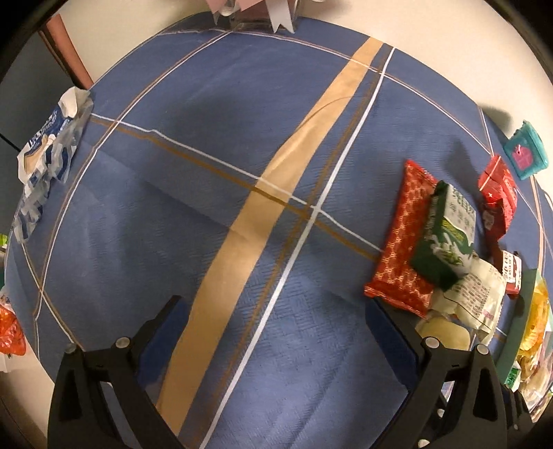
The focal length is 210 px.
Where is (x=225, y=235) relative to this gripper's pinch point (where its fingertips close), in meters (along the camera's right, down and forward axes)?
(-0.033, -0.036, 0.007)

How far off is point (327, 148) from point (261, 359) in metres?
0.159

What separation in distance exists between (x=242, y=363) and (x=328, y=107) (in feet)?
0.712

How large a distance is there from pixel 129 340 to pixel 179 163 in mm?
133

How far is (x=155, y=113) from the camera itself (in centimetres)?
16.4

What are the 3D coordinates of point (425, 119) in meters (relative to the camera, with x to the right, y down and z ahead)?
(0.171, -0.134, 0.169)

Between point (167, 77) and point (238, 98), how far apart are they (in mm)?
117

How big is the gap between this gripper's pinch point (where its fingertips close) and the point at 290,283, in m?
0.012

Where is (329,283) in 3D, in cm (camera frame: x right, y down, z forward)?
(3.4, 3.0, 13.1)

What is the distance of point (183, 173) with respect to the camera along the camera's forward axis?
0.484 feet

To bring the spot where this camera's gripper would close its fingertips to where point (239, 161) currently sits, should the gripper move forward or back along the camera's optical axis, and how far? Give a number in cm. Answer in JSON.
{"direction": "forward", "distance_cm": 1.9}

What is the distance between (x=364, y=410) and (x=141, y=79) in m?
0.428

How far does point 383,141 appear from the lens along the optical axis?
0.157 meters

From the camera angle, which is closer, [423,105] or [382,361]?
[382,361]

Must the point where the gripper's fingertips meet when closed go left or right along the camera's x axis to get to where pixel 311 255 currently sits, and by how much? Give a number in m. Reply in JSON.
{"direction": "right", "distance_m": 0.023}

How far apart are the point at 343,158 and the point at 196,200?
0.375 feet

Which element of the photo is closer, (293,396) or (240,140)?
(293,396)

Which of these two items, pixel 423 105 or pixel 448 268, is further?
pixel 423 105

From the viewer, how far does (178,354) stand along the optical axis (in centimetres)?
11.9

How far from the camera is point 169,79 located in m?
0.179

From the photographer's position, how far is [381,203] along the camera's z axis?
0.144 metres

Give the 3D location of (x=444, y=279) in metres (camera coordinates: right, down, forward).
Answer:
(0.116, 0.030, 0.110)

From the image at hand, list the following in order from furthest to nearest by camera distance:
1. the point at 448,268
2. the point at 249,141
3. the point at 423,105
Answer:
the point at 423,105, the point at 249,141, the point at 448,268

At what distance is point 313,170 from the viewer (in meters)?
0.149

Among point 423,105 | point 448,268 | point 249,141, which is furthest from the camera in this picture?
point 423,105

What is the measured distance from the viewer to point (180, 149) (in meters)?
0.153

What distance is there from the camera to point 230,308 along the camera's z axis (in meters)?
0.127
